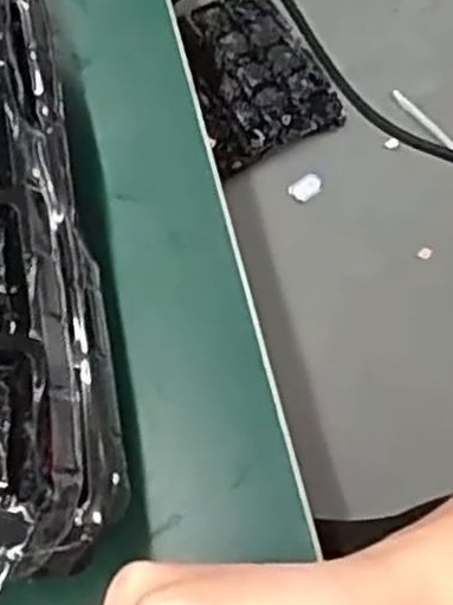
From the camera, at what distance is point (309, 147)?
3.848ft

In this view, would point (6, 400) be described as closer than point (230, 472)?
Yes

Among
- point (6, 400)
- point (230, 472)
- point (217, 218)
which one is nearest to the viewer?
point (6, 400)

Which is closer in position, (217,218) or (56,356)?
(56,356)

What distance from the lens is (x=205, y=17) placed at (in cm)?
127.5

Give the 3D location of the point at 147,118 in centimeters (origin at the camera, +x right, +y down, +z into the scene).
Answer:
(-3.6, -8.2, 38.6)

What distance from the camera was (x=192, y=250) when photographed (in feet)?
1.198

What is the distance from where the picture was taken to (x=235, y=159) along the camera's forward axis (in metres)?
1.192

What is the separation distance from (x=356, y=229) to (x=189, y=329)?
0.833 m

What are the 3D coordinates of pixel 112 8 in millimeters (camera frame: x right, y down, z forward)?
(-55, -141, 412)

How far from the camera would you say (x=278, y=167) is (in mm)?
1171

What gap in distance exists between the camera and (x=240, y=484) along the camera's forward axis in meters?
0.333

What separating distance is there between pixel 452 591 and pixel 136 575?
9.9cm

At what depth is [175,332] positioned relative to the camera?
0.355 m

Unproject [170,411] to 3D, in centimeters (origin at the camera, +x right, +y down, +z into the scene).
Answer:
(-2.2, 4.2, 34.4)

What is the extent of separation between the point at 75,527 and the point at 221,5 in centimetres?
113.2

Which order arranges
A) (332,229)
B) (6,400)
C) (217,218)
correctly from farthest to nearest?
(332,229), (217,218), (6,400)

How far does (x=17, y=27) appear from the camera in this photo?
1.098 feet

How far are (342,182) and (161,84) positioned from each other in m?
0.797

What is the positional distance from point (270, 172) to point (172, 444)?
0.866 meters

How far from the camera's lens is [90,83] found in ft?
1.303

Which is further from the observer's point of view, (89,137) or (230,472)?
(89,137)

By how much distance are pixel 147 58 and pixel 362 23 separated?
0.949 meters
